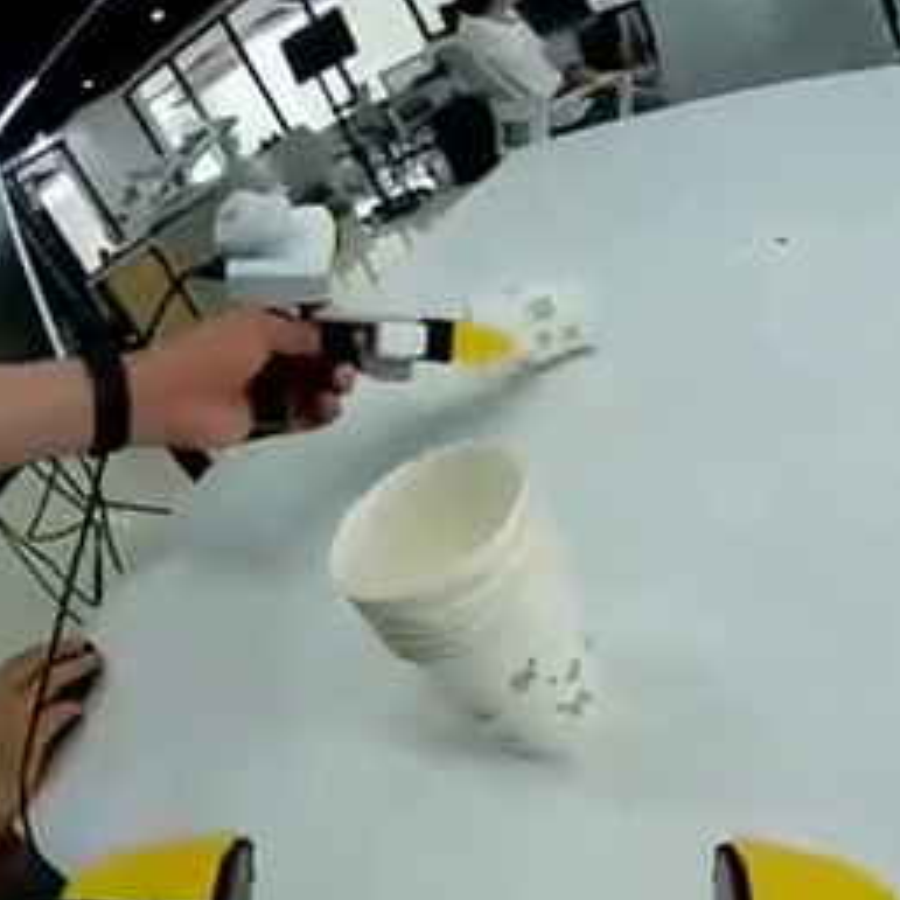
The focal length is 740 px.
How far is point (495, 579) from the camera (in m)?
0.224
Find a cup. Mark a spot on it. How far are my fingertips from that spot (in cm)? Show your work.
Where the fingertips would meet: pixel (539, 791), depth ~ 12.8 cm
Cup: pixel (499, 607), depth ~ 23.0 cm
Forward = object depth - fingertip depth = 23.0 - 12.8 = 10.2 cm
Right of the fingertips ~ -0.5 cm
Down from the fingertips ~ -1.9 cm
Distance = sqrt(forward**2 + right**2 + down**2) = sqrt(10.2**2 + (-0.5)**2 + (-1.9)**2) = 10.4 cm
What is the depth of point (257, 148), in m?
5.028
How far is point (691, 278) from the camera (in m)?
0.546
